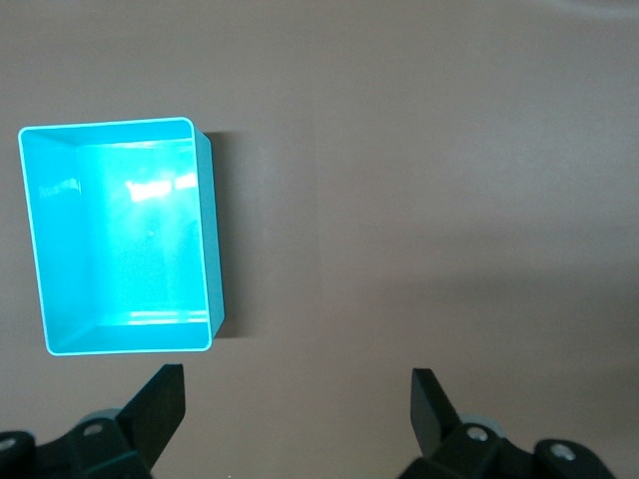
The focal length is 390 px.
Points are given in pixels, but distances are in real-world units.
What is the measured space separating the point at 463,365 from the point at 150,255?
54.5 cm

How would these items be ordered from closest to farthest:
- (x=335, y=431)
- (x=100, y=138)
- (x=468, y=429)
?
(x=468, y=429) < (x=100, y=138) < (x=335, y=431)

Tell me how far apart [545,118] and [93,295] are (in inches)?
30.69

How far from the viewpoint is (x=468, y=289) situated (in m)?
0.622

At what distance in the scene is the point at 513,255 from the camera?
61.5cm

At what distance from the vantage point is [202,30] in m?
0.592

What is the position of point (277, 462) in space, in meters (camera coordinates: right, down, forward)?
(-0.078, 0.377, 0.662)

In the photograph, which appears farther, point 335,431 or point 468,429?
point 335,431

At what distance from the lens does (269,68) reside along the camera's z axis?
595 millimetres

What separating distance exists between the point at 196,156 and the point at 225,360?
0.339 meters

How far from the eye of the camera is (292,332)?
0.637m

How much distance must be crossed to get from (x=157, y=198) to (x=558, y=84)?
0.650 meters

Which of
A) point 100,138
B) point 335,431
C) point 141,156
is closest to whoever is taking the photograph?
point 100,138

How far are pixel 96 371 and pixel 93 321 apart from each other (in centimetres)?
8.9

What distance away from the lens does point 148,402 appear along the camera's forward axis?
4.69 inches

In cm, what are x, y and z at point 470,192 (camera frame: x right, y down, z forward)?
(23.3, -8.1, 60.7)

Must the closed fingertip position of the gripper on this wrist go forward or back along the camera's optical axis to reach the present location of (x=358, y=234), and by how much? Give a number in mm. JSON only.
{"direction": "forward", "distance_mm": 454}

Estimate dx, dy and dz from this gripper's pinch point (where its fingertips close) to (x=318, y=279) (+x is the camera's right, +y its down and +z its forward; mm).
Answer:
(3, -4, 463)

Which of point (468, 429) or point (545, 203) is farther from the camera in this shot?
point (545, 203)

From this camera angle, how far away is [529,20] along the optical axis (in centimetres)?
57.8

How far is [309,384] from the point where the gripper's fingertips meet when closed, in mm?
512

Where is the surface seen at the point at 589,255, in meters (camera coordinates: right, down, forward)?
(0.426, 0.019, 0.612)

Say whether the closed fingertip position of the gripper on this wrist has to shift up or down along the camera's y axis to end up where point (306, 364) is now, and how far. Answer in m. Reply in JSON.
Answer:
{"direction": "down", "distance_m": 0.139}

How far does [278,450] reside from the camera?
25.97 inches

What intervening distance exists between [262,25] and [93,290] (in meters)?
0.506

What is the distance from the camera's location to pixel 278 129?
1.984ft
